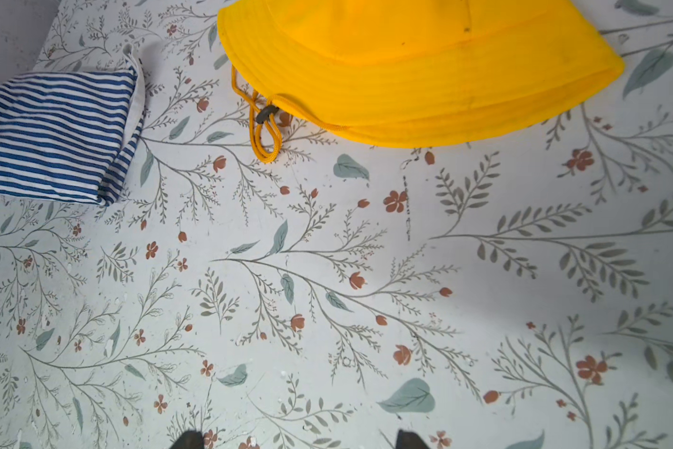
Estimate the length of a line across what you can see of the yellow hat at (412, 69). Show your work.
Real span ≈ 27.4 cm
Opposite edges: (234, 69), (624, 69)
Span in pixels = 624 − 234 = 390 px
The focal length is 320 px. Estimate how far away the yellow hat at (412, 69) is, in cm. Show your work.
Distance from the camera = focal length × real span / span in pixels = 320 × 27.4 / 390 = 22.5 cm
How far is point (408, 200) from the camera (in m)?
0.228
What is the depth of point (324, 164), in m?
0.261
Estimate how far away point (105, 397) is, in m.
0.302
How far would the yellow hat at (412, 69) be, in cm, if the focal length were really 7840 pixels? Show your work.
Distance from the camera = focal length × real span / span in pixels = 7840 × 27.4 / 390 = 550.8 cm
